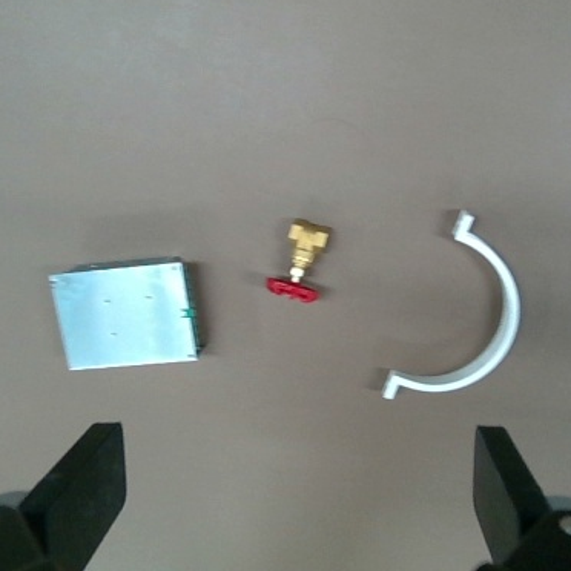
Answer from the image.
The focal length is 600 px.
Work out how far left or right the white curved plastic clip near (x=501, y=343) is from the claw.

Right by 168 mm.

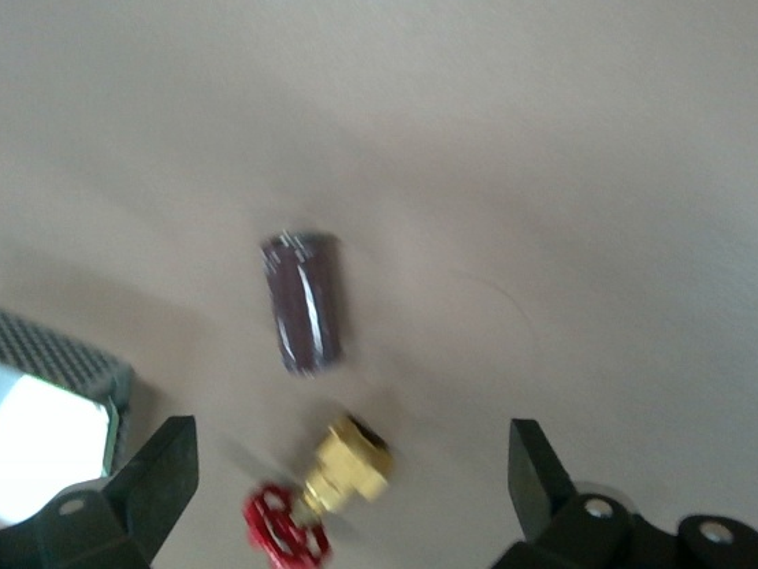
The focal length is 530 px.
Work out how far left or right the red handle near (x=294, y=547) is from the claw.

Left by 35 mm.

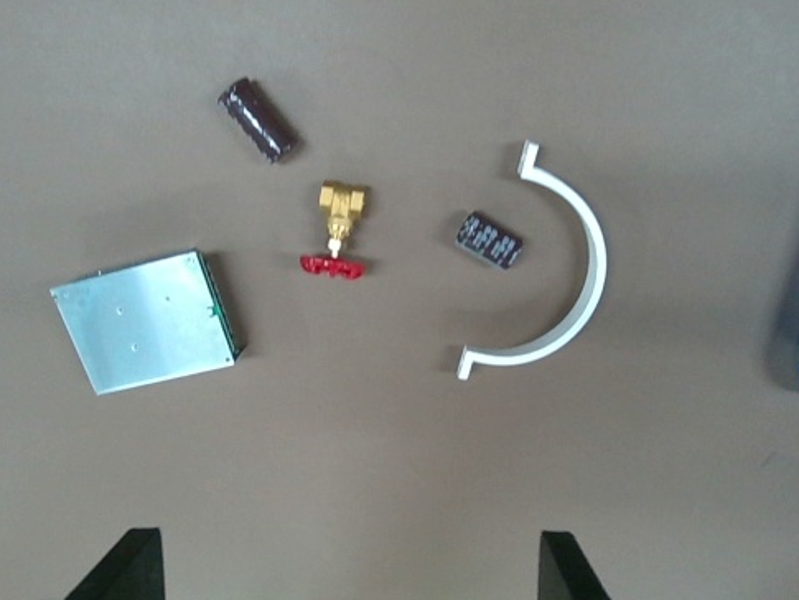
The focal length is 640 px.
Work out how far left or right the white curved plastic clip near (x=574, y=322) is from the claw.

Right by 159 mm.

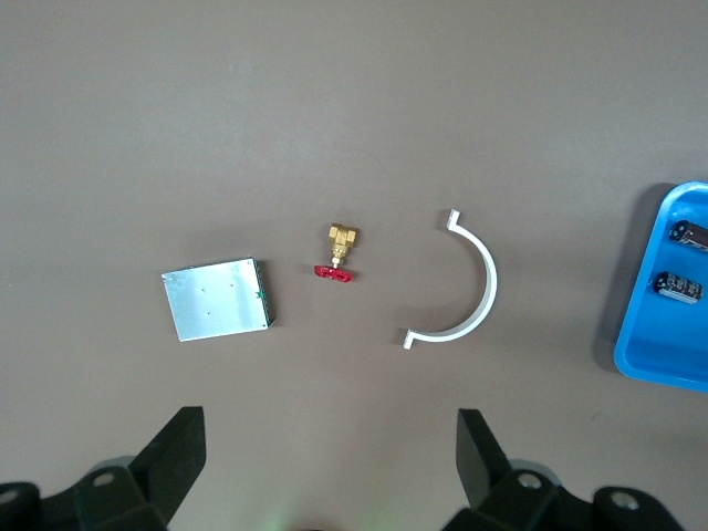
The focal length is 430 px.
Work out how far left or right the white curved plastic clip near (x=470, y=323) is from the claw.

Right by 162 mm.

